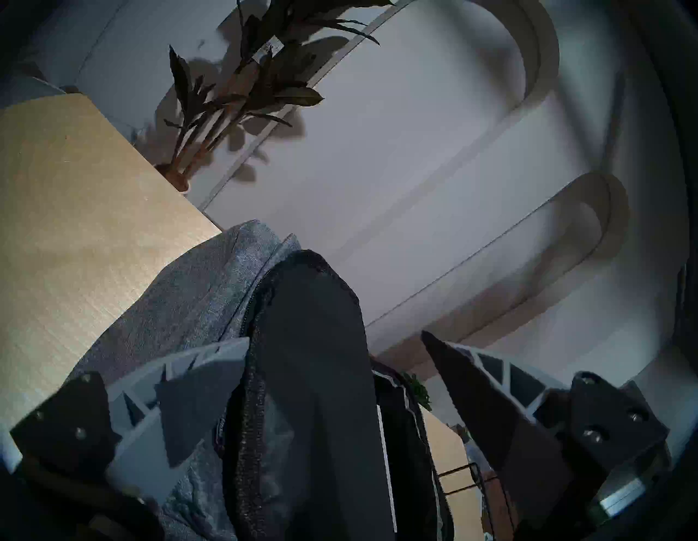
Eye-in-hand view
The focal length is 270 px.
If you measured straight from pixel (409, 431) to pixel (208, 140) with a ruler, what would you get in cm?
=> 139.8cm
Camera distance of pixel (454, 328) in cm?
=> 208.6cm
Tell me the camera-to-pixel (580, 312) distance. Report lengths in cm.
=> 178.2cm
